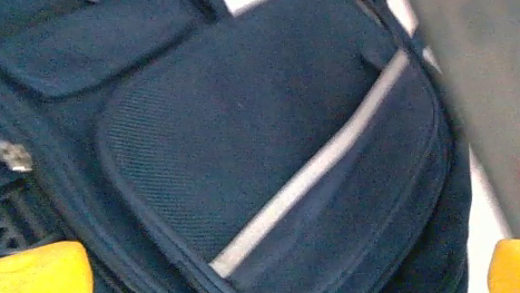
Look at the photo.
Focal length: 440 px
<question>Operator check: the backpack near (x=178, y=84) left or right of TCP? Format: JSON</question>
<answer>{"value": "left"}</answer>
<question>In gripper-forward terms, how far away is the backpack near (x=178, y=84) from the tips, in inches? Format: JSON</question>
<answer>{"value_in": 5.9}</answer>
